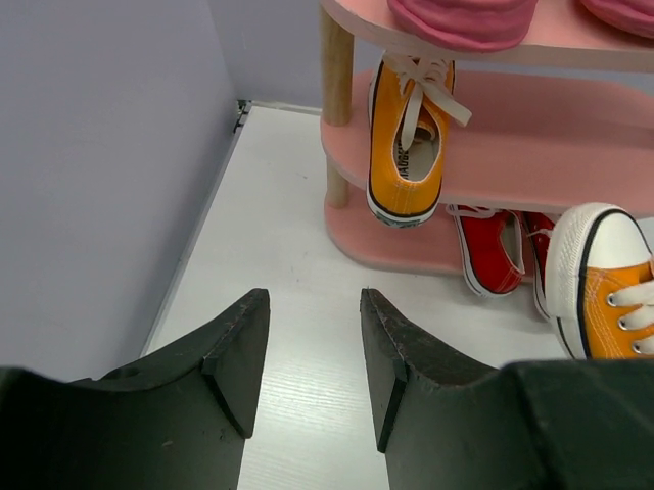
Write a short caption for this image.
Gripper facing a small shoe rack

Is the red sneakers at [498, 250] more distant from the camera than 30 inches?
no

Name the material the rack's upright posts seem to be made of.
Wood

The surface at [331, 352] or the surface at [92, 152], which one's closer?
the surface at [92, 152]

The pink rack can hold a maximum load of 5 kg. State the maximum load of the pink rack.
5 kg

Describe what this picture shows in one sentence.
A gripper's two dark jaws point toward a pink shelf rack holding orange, red and pink shoes, with one orange shoe tipped over beside it on a white surface.

